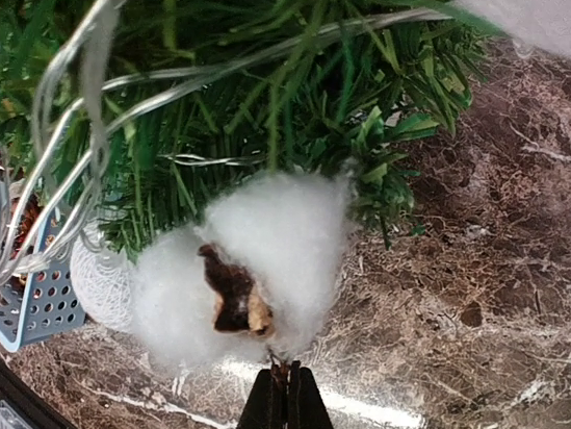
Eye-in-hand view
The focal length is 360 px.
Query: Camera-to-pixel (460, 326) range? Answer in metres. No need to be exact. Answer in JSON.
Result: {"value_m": 0.21}
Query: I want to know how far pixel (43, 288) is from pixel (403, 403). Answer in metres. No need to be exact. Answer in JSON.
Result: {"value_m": 0.27}
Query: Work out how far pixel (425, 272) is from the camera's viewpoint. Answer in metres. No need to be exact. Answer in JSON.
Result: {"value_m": 0.22}
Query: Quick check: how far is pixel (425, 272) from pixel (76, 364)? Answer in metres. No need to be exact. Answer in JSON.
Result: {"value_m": 0.33}
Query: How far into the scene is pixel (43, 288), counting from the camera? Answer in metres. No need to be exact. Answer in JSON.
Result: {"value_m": 0.22}
